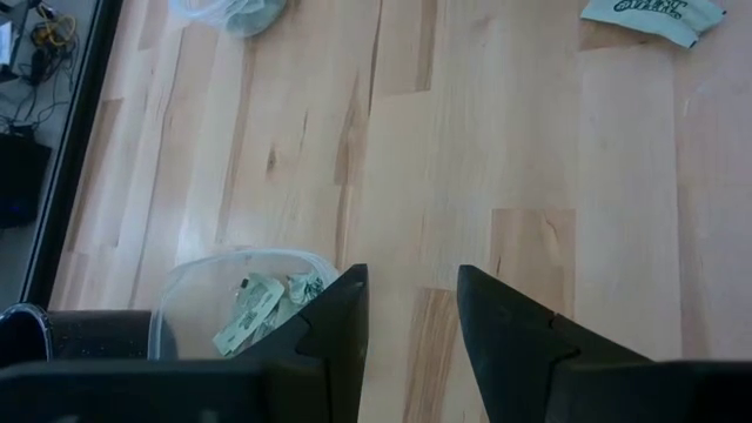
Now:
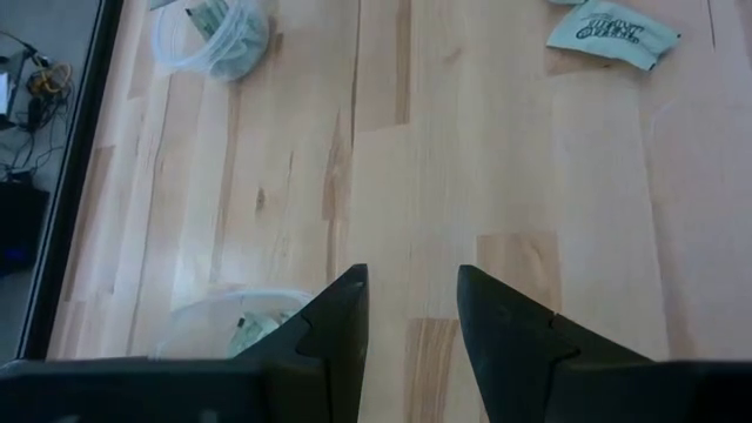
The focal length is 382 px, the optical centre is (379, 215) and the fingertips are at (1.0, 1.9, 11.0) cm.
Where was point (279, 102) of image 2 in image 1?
[295, 62]
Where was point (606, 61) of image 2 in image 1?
[643, 36]
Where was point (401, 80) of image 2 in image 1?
[424, 45]
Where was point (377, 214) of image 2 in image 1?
[391, 182]
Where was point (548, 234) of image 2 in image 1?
[566, 212]
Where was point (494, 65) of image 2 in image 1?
[524, 34]
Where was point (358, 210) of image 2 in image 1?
[372, 177]
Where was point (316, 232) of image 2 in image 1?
[327, 195]
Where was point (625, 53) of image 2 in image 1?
[665, 29]
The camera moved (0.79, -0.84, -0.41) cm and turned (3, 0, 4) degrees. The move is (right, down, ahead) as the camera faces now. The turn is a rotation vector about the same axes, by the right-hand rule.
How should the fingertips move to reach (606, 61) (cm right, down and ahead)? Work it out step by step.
Same point in image 1: (643, 36)
Lens distortion: small
Without the rotation = (643, 36) rotated by (-3, 0, -4) degrees = (625, 42)
Shift in x = 625 − 606 = 19 px
Pixels from centre = 625 − 379 = 246 px
Depth = (focal length × move right − pixels from centre × move ahead) ÷ shift = (382 × 0.79 − 246 × (-0.41)) ÷ 19 = (301.78 − (-100.86)) ÷ 19 = 402.64 ÷ 19 = 21.2 cm
Right of the camera ≈ 12.8 cm
Down from the camera ≈ -8.6 cm
From the fingertips = (right, down, depth) − fingertips = (12.8, -8.6, 21.2) − (1.0, 1.9, 11.0) = (11.8, -10.5, 10.2) cm
Between the fingers? no
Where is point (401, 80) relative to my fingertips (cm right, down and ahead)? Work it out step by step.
Same point in image 1: (424, 45)
Lens distortion: small
Without the rotation = (424, 45) rotated by (-3, 0, -4) degrees = (412, 66)
Shift in y = 66 − 80 = -14 px
Pixels from centre = 66 − 215 = -149 px
Depth = (focal length × move down − pixels from centre × move ahead) ÷ shift = (382 × (-0.84) − (-149) × (-0.41)) ÷ (-14) = (-320.88 − 61.09) ÷ (-14) = -381.97 ÷ (-14) = 27.3 cm
Right of the camera = (x − centre x) × depth ÷ focal length = (401 − 379) × 27.3 ÷ 382 = 1.6 cm
Down from the camera = (y − centre y) × depth ÷ focal length = (80 − 215) × 27.3 ÷ 382 = -9.6 cm
From the fingertips = (right, down, depth) − fingertips = (1.6, -9.6, 27.3) − (1.0, 1.9, 11.0) = (0.6, -11.5, 16.3) cm
Between the fingers? no
